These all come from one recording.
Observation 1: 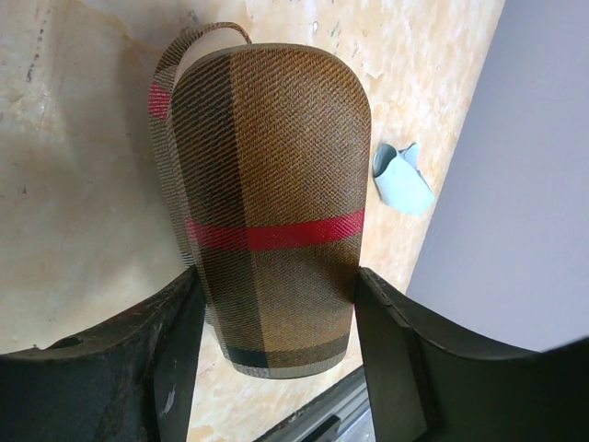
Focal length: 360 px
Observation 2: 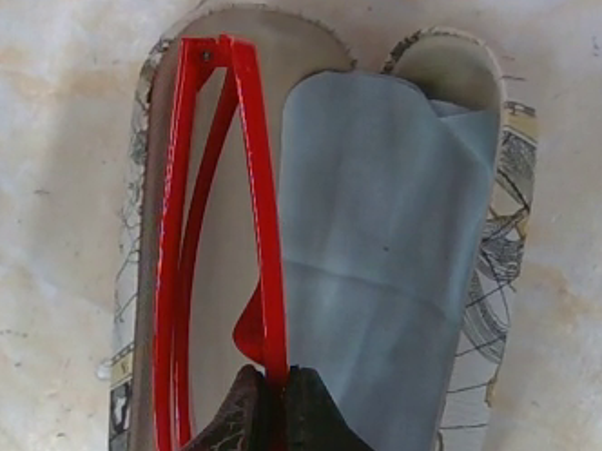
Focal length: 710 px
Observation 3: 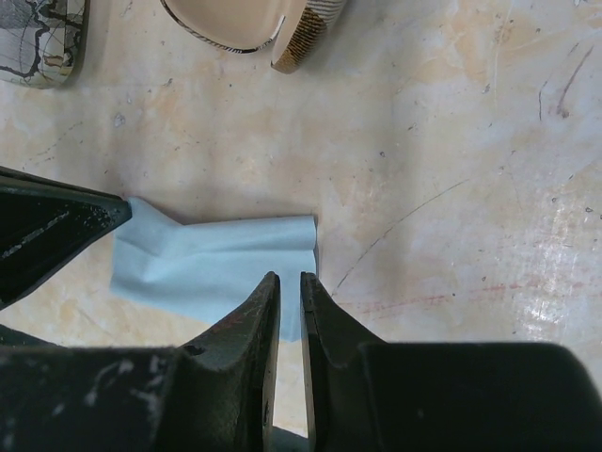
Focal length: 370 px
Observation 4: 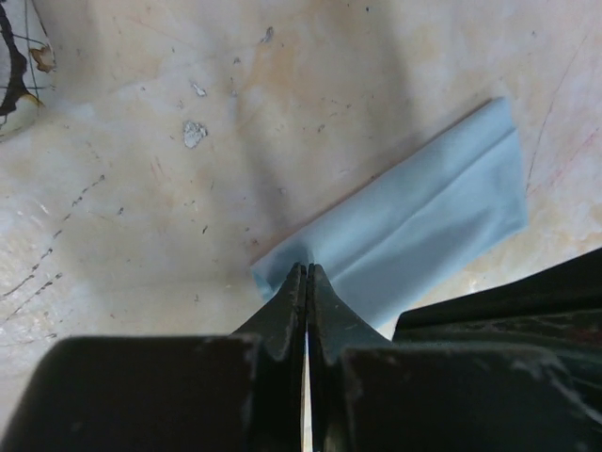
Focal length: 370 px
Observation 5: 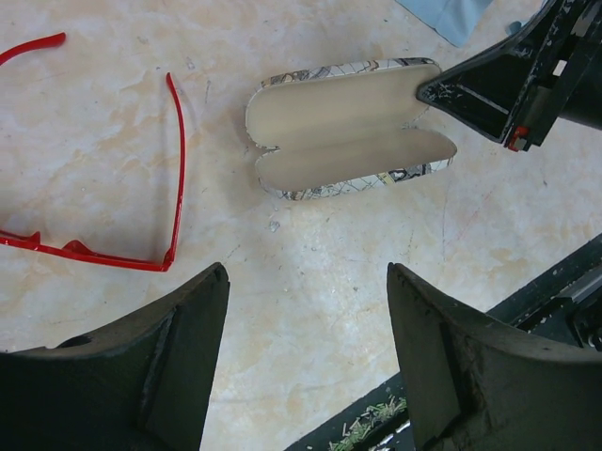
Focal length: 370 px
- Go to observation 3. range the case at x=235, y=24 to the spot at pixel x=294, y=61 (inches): 2.3
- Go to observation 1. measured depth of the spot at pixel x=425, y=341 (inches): 3.0
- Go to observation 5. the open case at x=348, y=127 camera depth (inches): 12.0
